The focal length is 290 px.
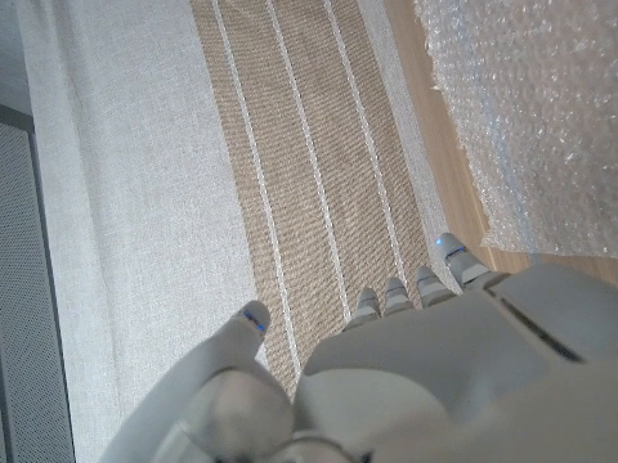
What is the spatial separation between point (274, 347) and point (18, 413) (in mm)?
1176

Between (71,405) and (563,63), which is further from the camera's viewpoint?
(71,405)

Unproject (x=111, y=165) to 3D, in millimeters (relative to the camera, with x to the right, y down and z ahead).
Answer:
(-416, -129, 670)

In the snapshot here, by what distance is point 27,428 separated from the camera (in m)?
1.11

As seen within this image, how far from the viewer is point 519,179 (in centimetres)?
20.1

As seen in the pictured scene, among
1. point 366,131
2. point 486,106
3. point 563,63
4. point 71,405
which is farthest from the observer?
point 71,405

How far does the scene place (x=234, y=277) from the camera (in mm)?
565

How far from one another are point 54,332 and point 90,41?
3.185 ft

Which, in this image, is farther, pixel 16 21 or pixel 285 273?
pixel 16 21

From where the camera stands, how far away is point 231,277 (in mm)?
567

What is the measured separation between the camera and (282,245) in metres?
0.55

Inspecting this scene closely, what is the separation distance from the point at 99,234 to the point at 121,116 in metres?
0.24

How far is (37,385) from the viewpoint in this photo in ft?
3.69

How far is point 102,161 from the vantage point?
0.68 m

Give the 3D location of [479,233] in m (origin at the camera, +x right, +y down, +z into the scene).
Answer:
(0.209, 0.002, 0.328)

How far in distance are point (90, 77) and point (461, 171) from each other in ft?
2.63

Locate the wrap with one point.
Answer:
[605,117]

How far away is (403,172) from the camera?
1.629ft
